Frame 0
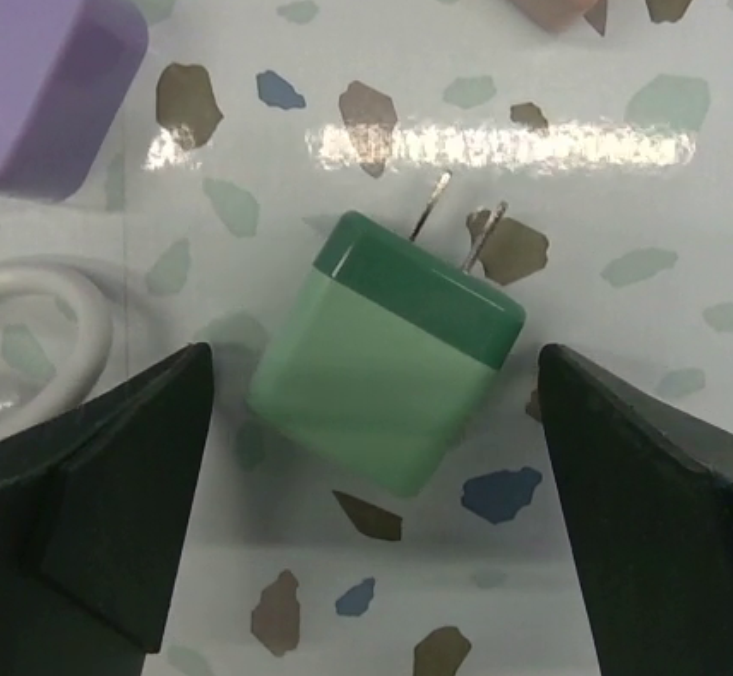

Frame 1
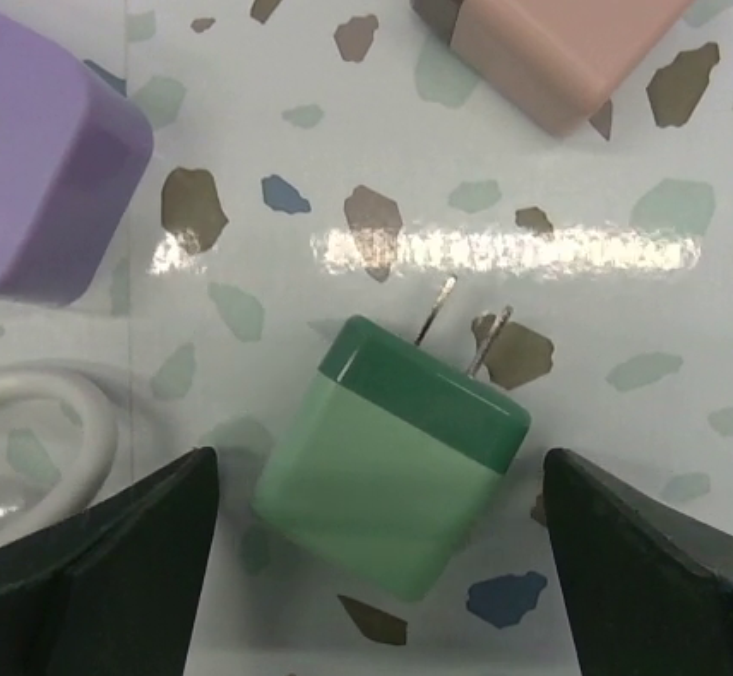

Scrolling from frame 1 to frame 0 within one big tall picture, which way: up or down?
down
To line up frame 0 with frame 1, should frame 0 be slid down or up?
down
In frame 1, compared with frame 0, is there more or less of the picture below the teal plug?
less
